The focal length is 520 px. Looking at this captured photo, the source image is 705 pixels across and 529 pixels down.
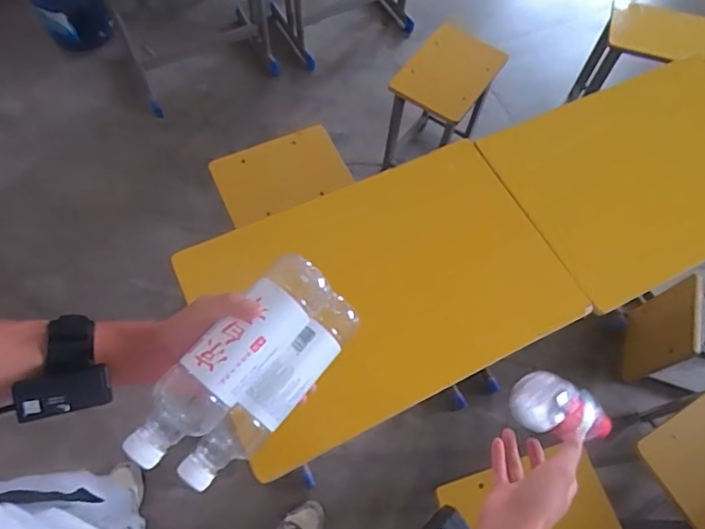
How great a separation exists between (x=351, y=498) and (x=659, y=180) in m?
1.062

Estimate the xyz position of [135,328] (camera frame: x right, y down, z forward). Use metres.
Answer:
(-0.199, 0.059, 0.476)

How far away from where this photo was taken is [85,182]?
72.69 inches

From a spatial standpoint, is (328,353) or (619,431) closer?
(328,353)

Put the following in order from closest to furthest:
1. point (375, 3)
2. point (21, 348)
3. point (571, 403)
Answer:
point (21, 348)
point (571, 403)
point (375, 3)

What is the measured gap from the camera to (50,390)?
419 mm

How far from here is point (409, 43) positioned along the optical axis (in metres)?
2.138

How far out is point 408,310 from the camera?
0.939 m

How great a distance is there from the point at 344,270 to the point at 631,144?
54.7 cm

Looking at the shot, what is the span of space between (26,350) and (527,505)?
1.521ft

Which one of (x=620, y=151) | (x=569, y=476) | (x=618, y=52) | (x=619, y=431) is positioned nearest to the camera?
(x=569, y=476)

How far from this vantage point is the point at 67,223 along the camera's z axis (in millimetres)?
1723

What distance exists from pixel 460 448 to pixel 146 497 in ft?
2.885

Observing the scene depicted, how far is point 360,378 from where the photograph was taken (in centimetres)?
94.2

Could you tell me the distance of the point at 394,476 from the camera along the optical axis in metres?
1.394

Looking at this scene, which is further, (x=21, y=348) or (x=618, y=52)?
(x=618, y=52)

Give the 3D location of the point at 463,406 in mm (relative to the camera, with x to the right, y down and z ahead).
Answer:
(321, 411, 1484)

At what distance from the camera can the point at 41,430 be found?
58.10 inches

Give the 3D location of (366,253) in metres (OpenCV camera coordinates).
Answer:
(0.026, -0.020, 0.948)

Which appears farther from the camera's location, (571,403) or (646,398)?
(646,398)

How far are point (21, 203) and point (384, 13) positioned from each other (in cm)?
155.5

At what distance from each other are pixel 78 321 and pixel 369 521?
3.706 feet

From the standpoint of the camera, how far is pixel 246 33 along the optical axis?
1978mm
